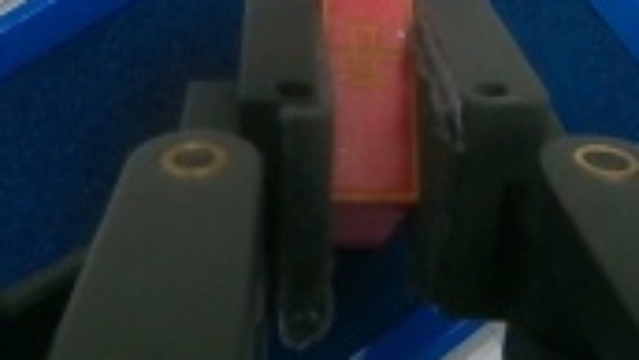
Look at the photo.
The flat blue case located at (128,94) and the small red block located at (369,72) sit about 1.7 inches from each other.
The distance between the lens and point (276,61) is 3.7 inches.
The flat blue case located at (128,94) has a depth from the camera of 5.0 inches.
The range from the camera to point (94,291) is 2.5 inches.
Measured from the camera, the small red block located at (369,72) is 4.1 inches away.
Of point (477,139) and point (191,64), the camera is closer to point (477,139).
